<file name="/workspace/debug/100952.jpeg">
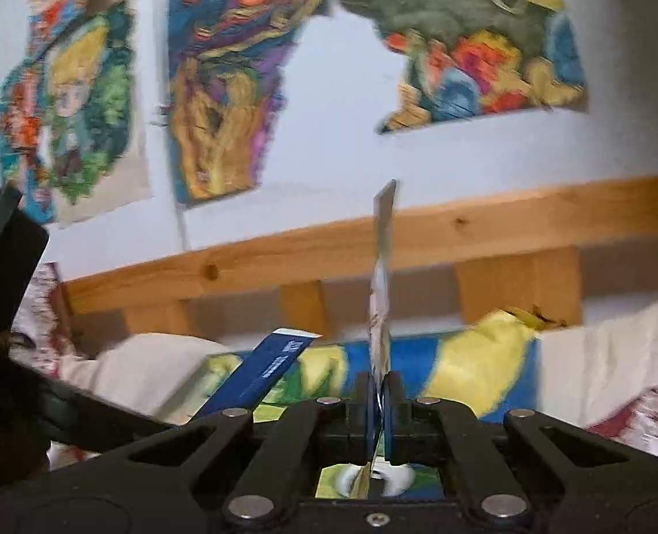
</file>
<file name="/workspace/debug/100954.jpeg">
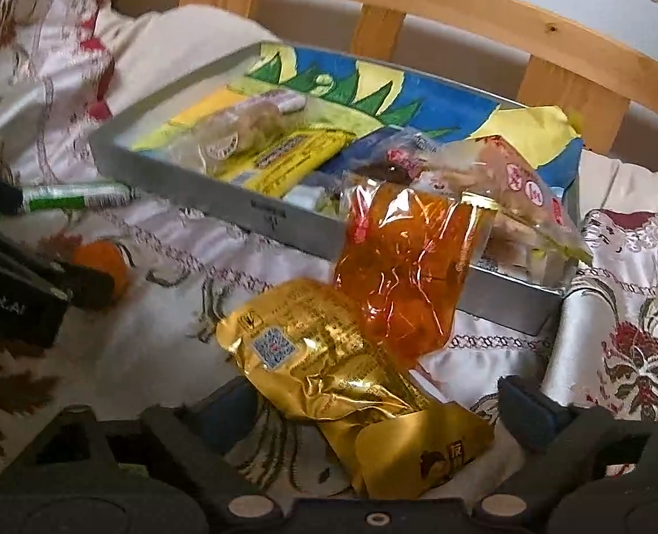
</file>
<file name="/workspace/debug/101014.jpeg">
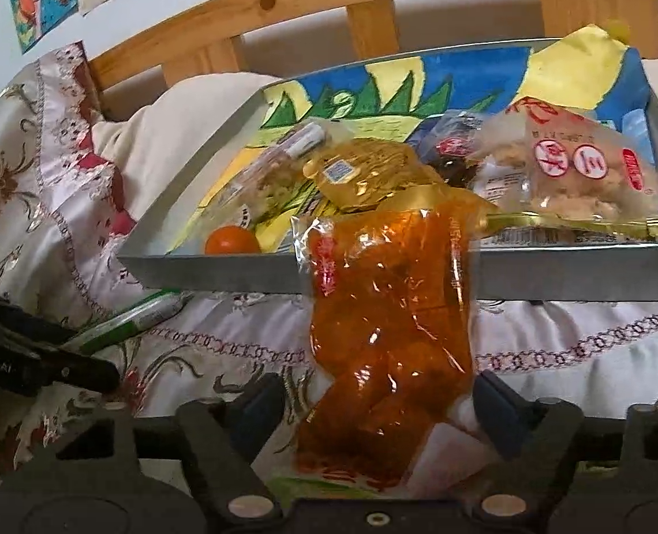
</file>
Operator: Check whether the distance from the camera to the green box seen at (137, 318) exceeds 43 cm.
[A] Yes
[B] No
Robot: [B]
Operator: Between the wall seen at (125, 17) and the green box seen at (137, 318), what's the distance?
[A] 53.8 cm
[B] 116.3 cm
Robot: [A]
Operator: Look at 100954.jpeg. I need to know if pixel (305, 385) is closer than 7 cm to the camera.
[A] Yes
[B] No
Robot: [B]
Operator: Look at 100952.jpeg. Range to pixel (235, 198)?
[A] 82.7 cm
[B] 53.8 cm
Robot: [B]
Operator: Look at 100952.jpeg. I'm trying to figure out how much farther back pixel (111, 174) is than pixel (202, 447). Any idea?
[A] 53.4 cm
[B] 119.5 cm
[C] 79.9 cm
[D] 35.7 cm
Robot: [A]
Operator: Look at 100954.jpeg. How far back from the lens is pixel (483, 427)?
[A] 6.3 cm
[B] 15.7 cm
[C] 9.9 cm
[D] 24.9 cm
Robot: [B]
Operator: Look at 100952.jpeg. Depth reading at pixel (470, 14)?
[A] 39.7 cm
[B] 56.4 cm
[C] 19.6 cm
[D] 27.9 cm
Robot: [A]
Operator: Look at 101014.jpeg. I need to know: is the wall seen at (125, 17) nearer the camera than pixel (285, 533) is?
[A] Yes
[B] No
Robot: [B]
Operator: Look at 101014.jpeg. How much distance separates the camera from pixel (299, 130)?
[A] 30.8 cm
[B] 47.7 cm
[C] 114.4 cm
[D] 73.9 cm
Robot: [A]
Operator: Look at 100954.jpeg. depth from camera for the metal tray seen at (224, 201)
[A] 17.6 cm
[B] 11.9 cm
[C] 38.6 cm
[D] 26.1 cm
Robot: [D]
